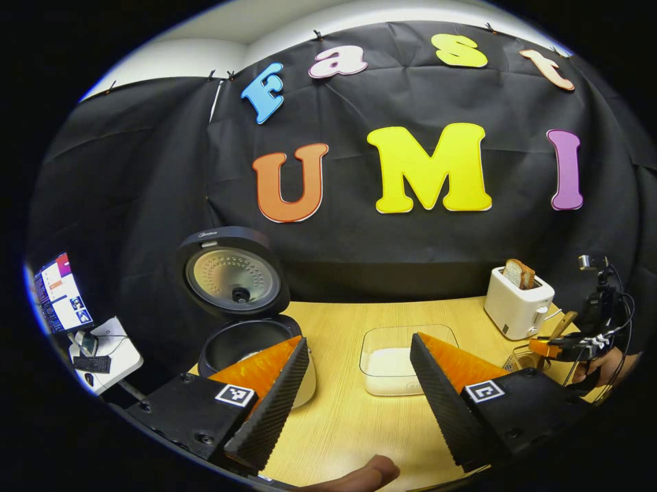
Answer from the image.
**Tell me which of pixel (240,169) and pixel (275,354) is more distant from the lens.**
Pixel (240,169)

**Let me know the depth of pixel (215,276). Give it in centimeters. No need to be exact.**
Approx. 38 centimeters

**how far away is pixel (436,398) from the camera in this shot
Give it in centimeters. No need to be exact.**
Approx. 7 centimeters

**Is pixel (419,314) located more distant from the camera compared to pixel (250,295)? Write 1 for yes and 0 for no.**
1

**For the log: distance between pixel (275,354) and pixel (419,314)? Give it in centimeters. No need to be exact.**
Approx. 57 centimeters

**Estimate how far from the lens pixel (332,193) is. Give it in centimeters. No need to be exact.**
Approx. 65 centimeters

